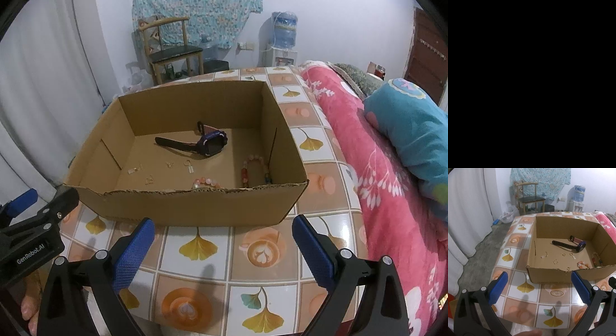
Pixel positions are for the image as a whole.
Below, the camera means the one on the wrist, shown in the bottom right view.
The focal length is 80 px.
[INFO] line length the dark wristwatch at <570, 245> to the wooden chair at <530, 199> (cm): 118
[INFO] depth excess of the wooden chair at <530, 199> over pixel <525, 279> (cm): 85
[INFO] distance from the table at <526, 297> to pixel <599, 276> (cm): 24
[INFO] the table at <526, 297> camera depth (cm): 21
